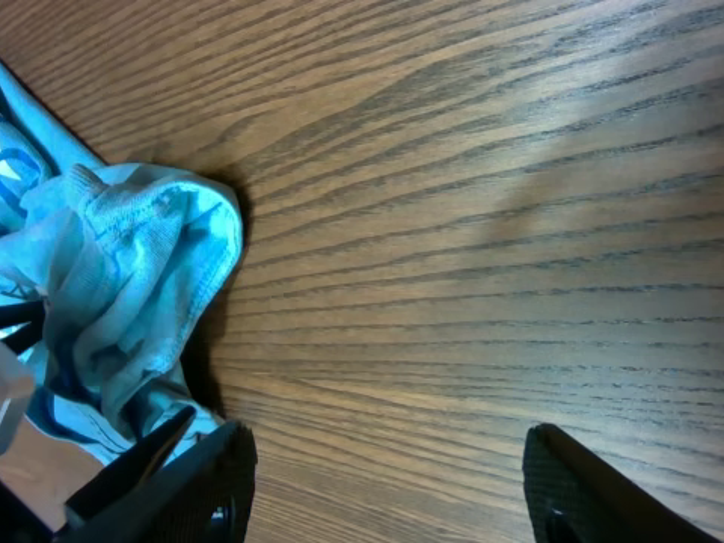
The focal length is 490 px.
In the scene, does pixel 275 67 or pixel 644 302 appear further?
pixel 275 67

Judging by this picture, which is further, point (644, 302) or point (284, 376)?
point (284, 376)

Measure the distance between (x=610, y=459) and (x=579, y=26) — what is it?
137 millimetres

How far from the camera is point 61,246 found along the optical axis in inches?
9.64

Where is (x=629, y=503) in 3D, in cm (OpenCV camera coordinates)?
(3.4, 3.0, 6.0)

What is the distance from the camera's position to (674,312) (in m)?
0.13

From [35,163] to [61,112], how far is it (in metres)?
0.03

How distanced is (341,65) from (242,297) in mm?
121

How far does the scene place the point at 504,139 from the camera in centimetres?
14.3

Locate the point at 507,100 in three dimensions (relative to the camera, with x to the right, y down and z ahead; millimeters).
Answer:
(42, -49, 139)

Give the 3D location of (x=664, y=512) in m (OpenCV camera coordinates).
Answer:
(0.037, 0.030, 0.058)

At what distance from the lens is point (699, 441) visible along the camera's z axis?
0.470ft

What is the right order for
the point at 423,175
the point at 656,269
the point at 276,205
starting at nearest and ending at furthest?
the point at 656,269, the point at 423,175, the point at 276,205

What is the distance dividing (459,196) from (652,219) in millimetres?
57

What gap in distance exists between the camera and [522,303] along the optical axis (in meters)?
0.16

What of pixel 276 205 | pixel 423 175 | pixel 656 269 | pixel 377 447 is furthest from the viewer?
pixel 377 447

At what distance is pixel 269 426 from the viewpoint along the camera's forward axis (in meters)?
0.26

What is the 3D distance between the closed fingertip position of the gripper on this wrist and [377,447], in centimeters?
13.7

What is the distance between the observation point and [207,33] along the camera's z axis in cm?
19.0

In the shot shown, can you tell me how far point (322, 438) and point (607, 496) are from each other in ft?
0.64

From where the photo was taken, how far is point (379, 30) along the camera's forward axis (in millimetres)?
152

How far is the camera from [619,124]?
125 millimetres

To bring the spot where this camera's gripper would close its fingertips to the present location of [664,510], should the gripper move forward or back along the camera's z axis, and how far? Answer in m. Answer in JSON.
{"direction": "back", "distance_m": 0.036}

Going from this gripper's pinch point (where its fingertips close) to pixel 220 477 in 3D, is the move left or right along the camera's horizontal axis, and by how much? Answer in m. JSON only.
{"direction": "left", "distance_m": 0.027}

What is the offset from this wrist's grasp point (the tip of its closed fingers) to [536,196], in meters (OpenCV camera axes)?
(0.048, -0.057, 0.049)

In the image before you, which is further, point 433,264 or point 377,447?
point 377,447

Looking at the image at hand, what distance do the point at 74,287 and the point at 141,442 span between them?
8.1 cm
